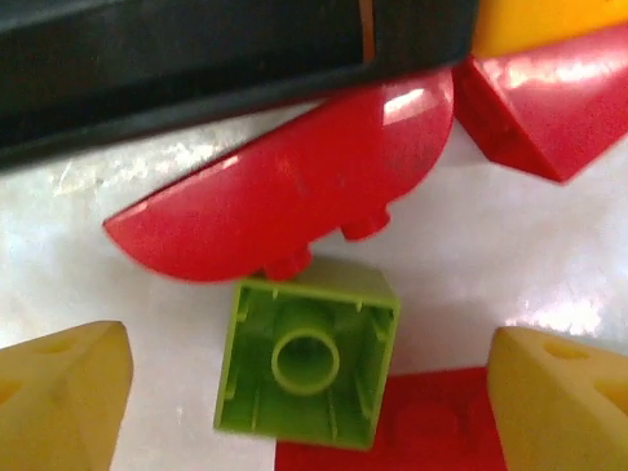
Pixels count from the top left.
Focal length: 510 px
Which direction must the black bin at (160, 7) be moved, horizontally, to be centred in the photograph?
[a] left
[b] right
Answer: [b] right
Relative to the upside-down lime green lego at (304, 366), how far left/right, up/down and forward/back is the red curved lego at (287, 193), using the camera's directions?
[a] 0.1 inches to the left, 1.4 inches down, 0.7 inches back
[b] 0.1 inches to the left, 1.4 inches up, 0.7 inches back
Answer: [b] 0.1 inches to the left, 1.4 inches up, 0.7 inches back
If the robot picked up the upside-down lime green lego at (304, 366) and set it down at the black bin at (160, 7), would the object move farther from the camera or closer to the camera?
[a] farther
[b] closer
Answer: [b] closer
Toward the upside-down lime green lego at (304, 366) in the image: is the black bin at (160, 7) moved up or down?
[a] up
[b] down
Answer: [b] down
Compared with 0.31 inches, is the red curved lego at (287, 193) narrower?
[a] Yes
[b] No
Answer: [b] No
